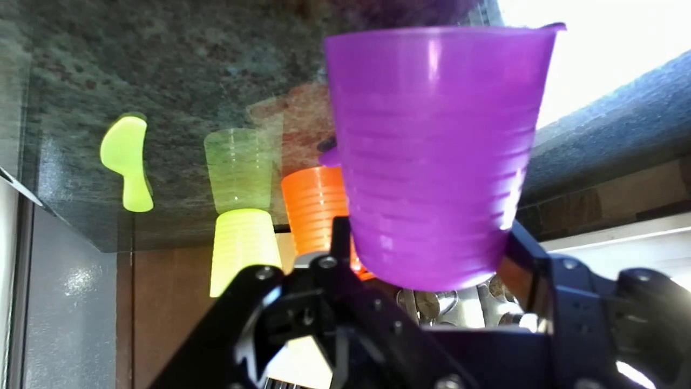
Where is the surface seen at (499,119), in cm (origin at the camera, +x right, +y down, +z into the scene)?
(4.2, -2.1, 11.1)

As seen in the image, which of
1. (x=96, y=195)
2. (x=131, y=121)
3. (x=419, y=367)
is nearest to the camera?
(x=419, y=367)

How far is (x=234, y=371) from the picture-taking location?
0.269 ft

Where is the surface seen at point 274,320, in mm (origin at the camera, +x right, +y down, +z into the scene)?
(-20, 35, 110)

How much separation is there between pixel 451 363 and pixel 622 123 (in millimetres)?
324

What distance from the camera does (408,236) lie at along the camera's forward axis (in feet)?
0.439

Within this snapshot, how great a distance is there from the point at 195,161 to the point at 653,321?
0.257 m

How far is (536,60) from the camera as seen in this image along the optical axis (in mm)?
106

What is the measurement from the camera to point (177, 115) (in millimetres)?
207

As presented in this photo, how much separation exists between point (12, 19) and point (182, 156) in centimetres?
13.4

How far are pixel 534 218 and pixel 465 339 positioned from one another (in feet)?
1.970

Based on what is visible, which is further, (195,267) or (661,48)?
(195,267)

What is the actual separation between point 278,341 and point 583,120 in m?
0.286

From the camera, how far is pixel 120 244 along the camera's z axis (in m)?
0.526

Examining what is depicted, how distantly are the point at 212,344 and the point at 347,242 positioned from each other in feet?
0.203

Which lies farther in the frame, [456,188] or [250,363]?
[456,188]

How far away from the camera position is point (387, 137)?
0.386ft

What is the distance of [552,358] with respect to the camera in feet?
0.257

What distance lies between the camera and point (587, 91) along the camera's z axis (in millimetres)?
246

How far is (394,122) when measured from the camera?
0.373ft

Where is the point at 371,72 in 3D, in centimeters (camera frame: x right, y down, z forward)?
(0.6, -3.4, 10.9)

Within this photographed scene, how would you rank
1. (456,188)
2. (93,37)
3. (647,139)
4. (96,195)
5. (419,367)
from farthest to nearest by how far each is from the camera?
(647,139)
(96,195)
(93,37)
(456,188)
(419,367)

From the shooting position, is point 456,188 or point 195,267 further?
point 195,267
